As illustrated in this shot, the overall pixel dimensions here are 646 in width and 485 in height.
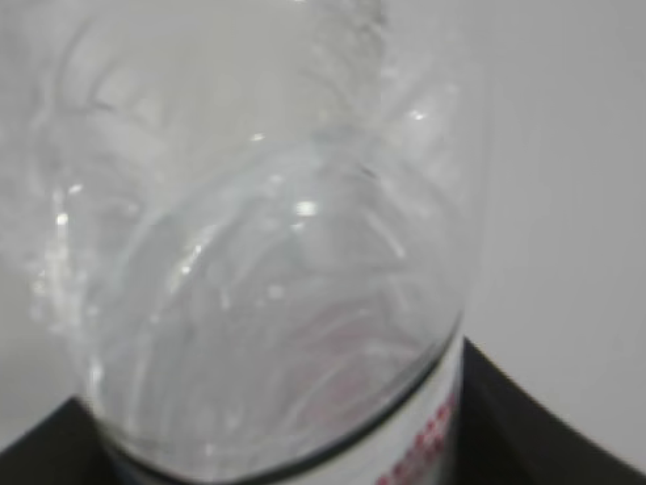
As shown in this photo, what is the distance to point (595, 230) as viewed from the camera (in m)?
0.283

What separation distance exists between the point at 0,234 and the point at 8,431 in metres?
0.085

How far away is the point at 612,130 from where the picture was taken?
0.279 m

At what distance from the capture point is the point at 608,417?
280mm

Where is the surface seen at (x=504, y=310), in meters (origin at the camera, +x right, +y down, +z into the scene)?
(0.084, 0.031, 0.302)

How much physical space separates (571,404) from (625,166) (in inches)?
4.11

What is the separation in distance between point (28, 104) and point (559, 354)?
0.241m

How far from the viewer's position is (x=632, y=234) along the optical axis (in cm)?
27.5

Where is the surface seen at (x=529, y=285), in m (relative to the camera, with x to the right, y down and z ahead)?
(0.093, 0.019, 0.296)

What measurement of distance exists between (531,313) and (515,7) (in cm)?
14.0

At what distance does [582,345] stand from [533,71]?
12.3 cm

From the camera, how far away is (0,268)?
0.247m

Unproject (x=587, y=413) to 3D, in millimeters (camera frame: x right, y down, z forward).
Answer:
(113, 73, 285)

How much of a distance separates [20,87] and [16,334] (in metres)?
0.099

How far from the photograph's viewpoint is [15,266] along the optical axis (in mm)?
251

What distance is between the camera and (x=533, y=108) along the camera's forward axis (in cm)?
29.6

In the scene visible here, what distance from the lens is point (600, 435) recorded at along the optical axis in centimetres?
28.2

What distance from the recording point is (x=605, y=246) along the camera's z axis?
280mm
